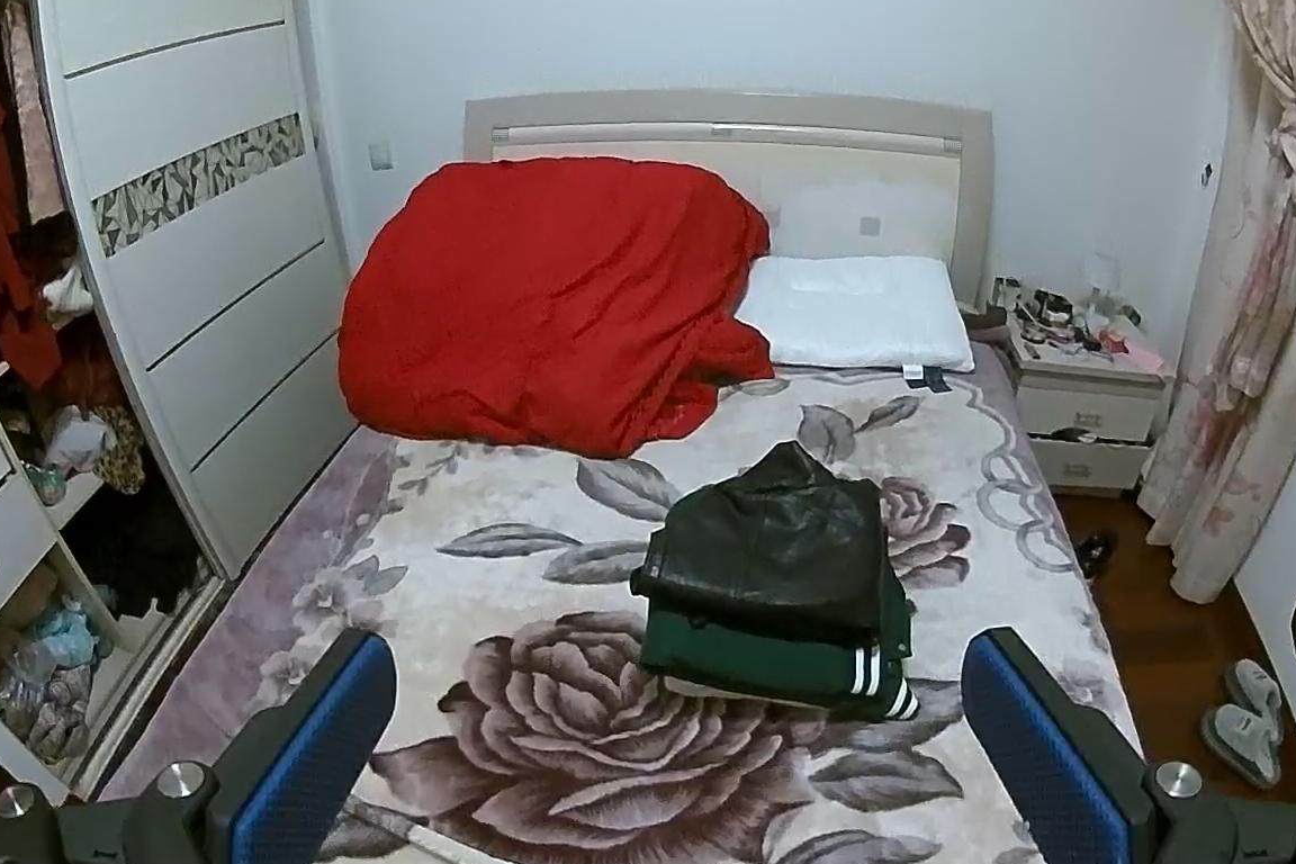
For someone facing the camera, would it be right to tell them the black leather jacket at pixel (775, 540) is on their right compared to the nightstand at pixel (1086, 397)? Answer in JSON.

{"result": "yes"}

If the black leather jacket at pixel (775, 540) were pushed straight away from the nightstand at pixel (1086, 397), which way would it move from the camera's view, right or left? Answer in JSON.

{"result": "left"}

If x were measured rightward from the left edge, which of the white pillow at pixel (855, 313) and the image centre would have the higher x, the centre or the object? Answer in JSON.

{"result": "the object"}

